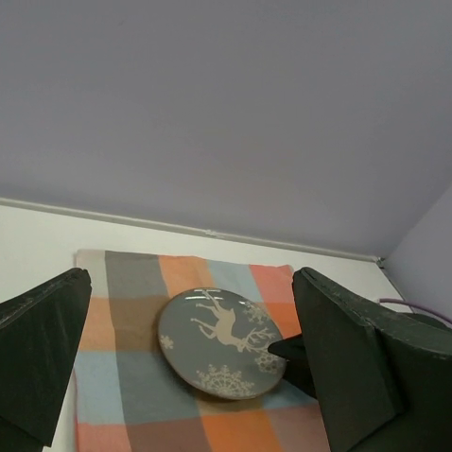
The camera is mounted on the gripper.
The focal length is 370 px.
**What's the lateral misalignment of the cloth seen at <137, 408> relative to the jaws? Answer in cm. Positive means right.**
-8.2

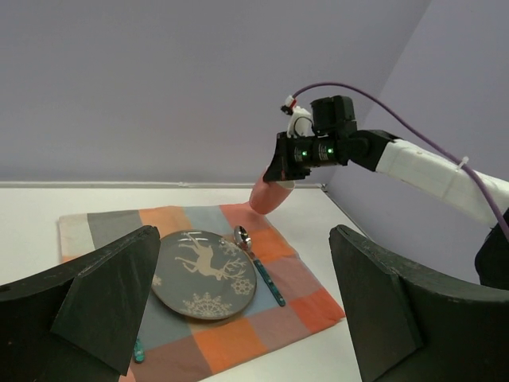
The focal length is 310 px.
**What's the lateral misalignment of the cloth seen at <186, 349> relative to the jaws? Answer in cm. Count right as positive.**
-10.2

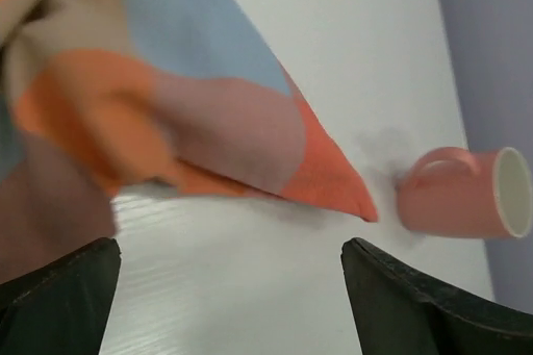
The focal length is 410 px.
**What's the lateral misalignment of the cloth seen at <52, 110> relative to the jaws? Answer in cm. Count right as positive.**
-8.9

